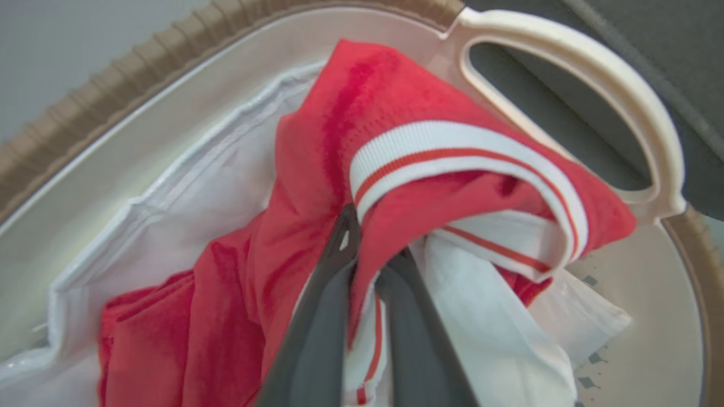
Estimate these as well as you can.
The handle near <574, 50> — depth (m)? 0.095m
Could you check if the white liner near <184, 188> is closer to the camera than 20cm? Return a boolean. true
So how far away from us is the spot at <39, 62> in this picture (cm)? 21.0cm
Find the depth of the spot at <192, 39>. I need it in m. 0.085m
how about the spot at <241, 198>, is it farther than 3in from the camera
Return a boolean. true
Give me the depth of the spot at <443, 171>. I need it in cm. 8.7cm
